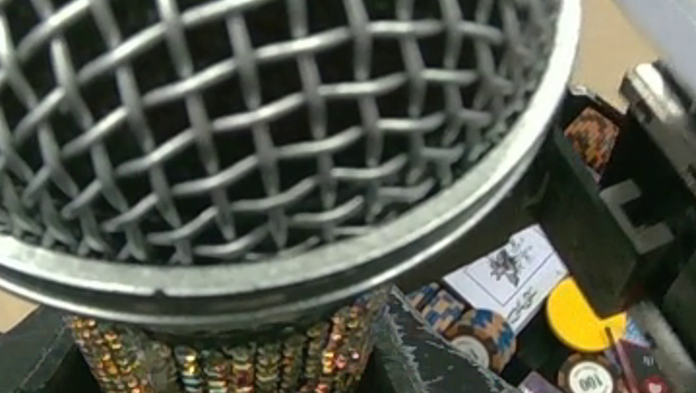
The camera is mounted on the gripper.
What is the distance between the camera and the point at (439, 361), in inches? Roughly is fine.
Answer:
I'd say 4 in.
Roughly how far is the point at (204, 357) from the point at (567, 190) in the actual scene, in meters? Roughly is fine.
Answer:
Around 0.18 m.
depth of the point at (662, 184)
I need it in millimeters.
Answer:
Roughly 216 mm from the viewpoint.
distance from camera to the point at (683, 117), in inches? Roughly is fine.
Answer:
8 in from the camera.
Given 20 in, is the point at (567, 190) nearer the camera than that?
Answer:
yes
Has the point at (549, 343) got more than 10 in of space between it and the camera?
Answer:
yes
